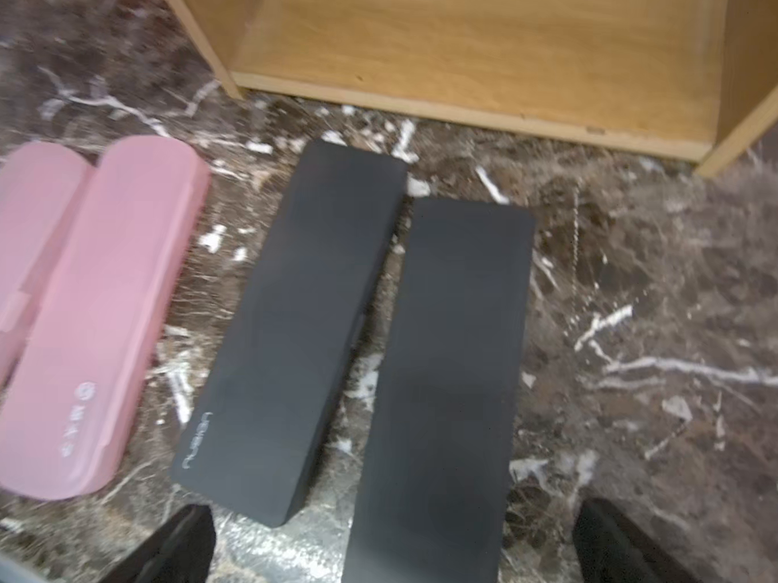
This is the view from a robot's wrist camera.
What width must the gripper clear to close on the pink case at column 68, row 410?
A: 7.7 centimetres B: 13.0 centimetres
A: 7.7 centimetres
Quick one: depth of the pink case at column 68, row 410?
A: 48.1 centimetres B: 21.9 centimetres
B: 21.9 centimetres
